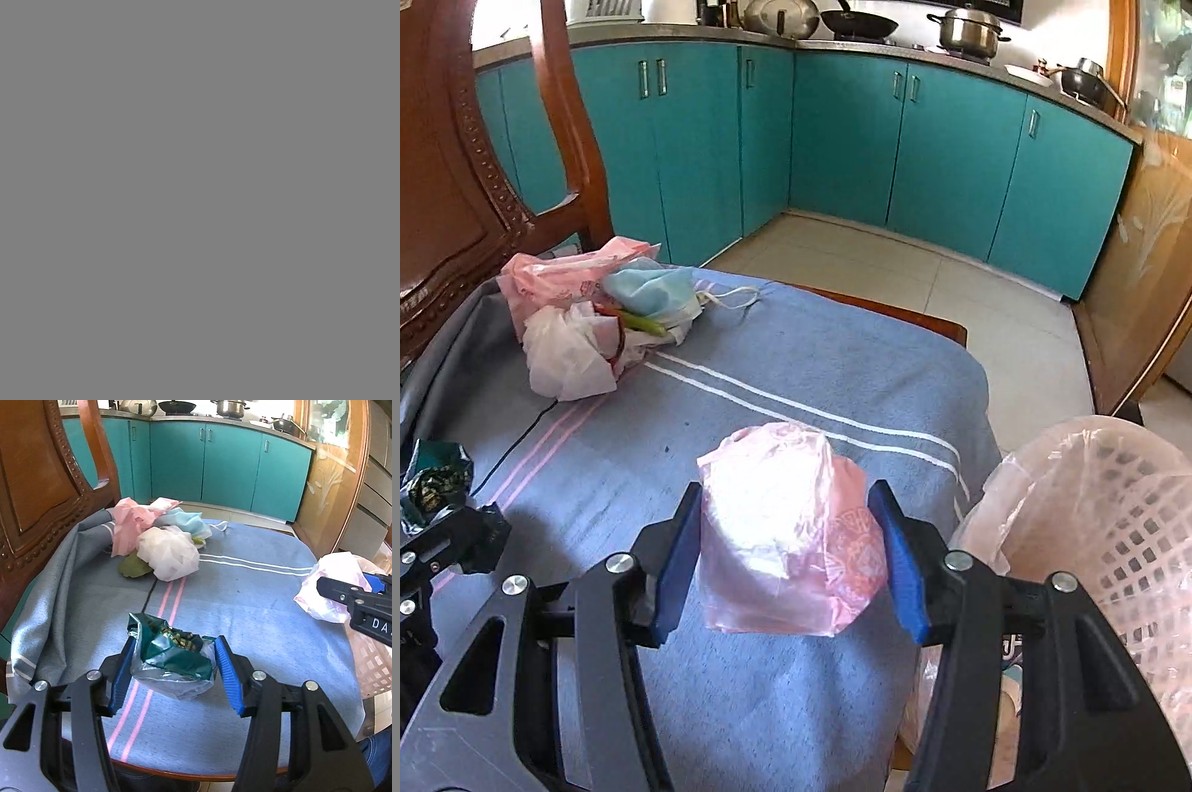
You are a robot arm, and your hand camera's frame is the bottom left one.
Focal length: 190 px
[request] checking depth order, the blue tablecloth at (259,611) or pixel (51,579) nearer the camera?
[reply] Looks like pixel (51,579).
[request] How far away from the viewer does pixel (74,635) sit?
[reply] Pixel (74,635) sits about 171 millimeters away.
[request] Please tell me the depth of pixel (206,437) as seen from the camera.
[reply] Estimated at 992 millimeters.
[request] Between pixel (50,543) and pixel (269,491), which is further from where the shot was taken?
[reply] Pixel (269,491) is deeper.
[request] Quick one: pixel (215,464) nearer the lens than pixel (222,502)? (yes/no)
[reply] yes
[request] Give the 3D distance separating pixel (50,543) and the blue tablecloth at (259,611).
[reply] About 269 millimeters apart.
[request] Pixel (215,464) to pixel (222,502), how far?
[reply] I'd say 329 millimeters.
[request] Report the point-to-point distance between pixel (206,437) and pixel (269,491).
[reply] Around 648 millimeters.
